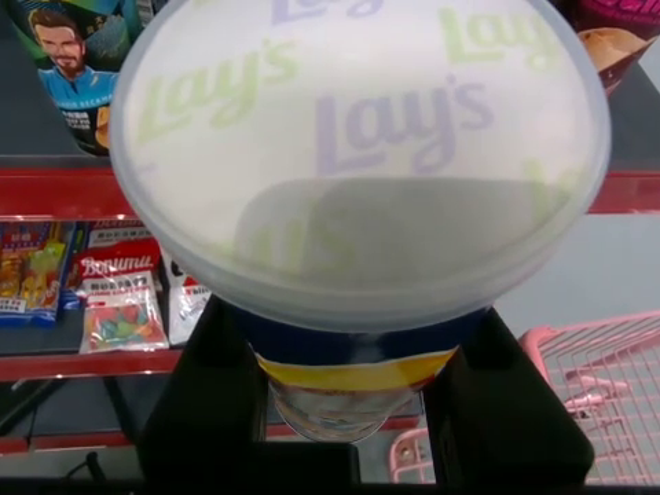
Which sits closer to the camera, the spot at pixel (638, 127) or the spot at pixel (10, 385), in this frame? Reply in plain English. The spot at pixel (638, 127) is the nearer one.
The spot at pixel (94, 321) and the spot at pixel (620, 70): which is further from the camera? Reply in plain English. Probably the spot at pixel (94, 321).
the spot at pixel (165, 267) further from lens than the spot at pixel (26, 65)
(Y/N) Y.
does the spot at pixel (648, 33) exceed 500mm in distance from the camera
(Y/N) N.
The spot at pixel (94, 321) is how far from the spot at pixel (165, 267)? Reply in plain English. Best guess: 130mm.
